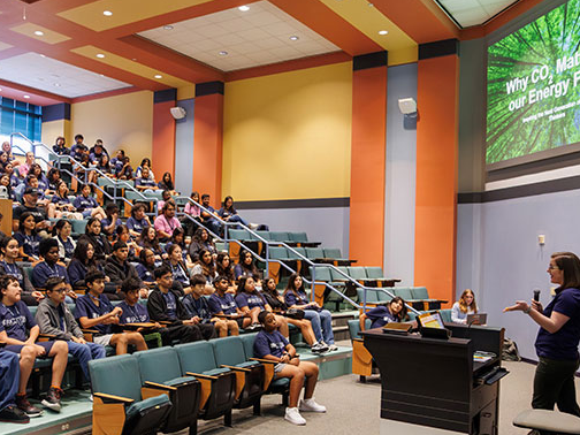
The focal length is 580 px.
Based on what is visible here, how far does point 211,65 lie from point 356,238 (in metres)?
4.87

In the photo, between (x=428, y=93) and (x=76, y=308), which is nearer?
(x=76, y=308)

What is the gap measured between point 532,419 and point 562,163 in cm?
543

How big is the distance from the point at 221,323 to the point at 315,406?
1.33m

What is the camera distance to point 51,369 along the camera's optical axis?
4.34 m

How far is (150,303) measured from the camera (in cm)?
556

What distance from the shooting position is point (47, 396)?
411cm

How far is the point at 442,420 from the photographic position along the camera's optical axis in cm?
323

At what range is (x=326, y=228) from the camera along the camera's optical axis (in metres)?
11.4

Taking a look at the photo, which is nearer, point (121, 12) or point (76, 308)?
point (76, 308)

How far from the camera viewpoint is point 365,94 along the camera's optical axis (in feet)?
35.5

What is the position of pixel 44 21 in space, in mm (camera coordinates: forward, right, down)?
(9438, -4049, -3230)

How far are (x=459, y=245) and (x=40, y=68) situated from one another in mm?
9709

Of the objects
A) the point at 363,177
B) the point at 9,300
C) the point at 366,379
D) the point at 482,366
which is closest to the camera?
the point at 482,366

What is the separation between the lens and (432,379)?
328 cm

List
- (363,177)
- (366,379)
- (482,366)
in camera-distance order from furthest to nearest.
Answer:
(363,177), (366,379), (482,366)

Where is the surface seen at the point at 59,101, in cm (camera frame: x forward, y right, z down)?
(1544, -625, -313)

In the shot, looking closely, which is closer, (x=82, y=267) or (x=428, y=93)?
(x=82, y=267)

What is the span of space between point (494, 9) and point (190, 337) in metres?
7.29

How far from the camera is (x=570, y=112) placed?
7.85m

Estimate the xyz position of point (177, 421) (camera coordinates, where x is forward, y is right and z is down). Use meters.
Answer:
(4.07, -0.81, 1.47)

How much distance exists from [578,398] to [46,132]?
14104 mm

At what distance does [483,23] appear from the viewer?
1003cm
